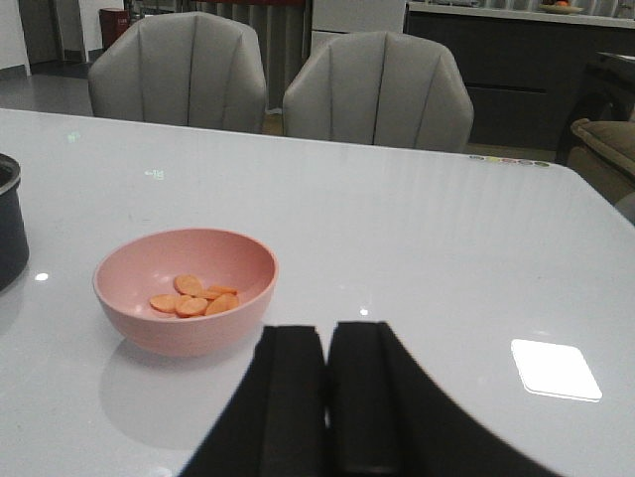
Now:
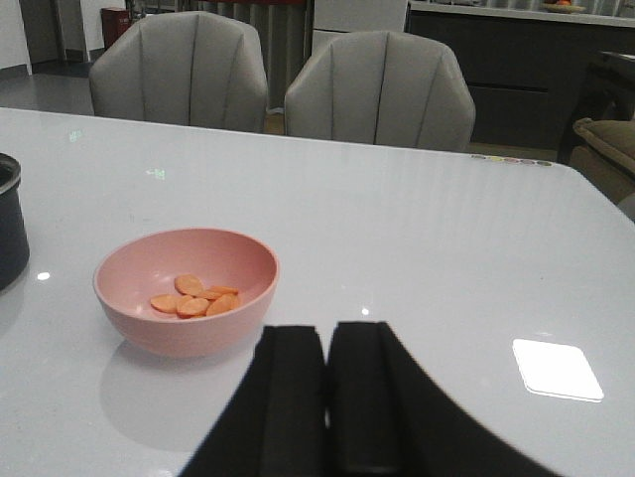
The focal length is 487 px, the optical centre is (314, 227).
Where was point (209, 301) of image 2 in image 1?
[208, 301]
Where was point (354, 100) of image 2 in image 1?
[353, 101]
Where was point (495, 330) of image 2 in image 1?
[493, 329]
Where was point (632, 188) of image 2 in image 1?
[630, 189]
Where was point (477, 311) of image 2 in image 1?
[475, 311]
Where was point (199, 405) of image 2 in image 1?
[199, 405]
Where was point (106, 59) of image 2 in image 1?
[105, 59]
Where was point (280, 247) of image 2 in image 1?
[279, 248]
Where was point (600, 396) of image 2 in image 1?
[599, 395]
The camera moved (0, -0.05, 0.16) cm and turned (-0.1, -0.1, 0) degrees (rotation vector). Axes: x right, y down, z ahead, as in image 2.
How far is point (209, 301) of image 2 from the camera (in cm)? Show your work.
In image 1: (208, 301)
Lens distortion: small
With the camera's turn undone = (208, 301) rotated by (0.1, 0.1, 0) degrees = (209, 300)
Parallax in y = 300 − 301 = -1 px, too small to triangulate
Estimated depth ≈ 40.9 cm
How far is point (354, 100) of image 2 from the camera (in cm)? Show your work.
In image 1: (353, 101)
Lens distortion: small
With the camera's turn undone = (353, 101) rotated by (0.1, 0.1, 0) degrees = (354, 100)
Parallax in x = 354 − 354 = 0 px, too small to triangulate
Estimated depth ≈ 131.6 cm
